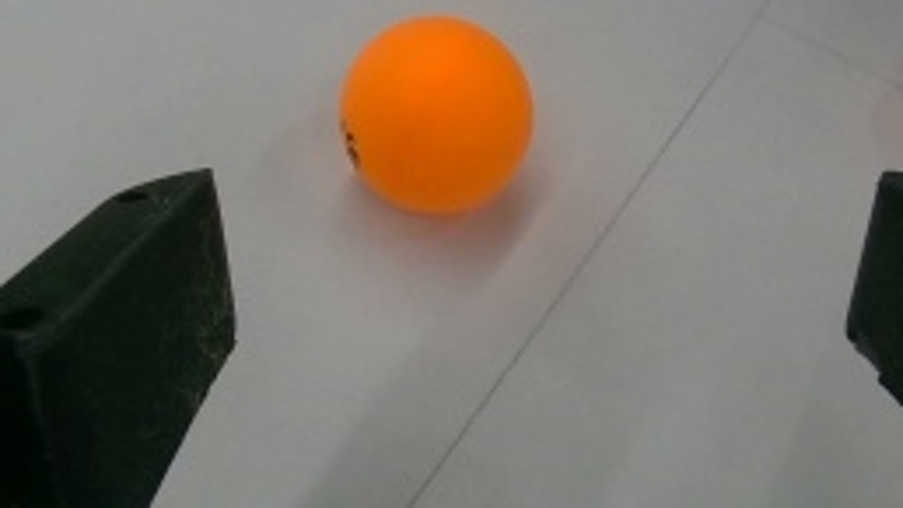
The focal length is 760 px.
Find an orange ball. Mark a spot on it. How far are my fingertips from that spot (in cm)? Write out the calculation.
Where the fingertips would meet: pixel (526, 244), depth ≈ 10.8 cm
Orange ball: pixel (435, 106), depth ≈ 14.1 cm
Ahead = object depth − fingertip depth = 14.1 − 10.8 = 3.3 cm
Right of the fingertips ≈ -1.5 cm
Down from the fingertips ≈ -2.7 cm
Distance = √(ahead² + right² + down²) = √(3.3² + (-1.5)² + (-2.7)²) = 4.5 cm
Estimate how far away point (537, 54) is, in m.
0.198
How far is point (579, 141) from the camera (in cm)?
18.5
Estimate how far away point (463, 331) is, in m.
0.157
